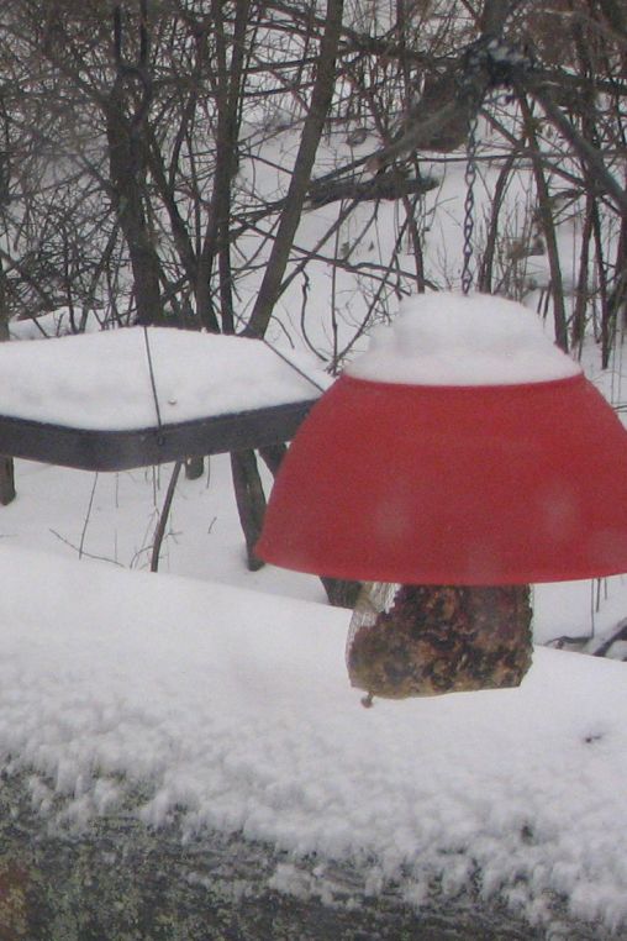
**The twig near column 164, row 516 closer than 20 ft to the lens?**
yep

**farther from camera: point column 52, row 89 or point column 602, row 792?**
point column 52, row 89

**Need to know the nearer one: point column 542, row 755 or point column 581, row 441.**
point column 581, row 441

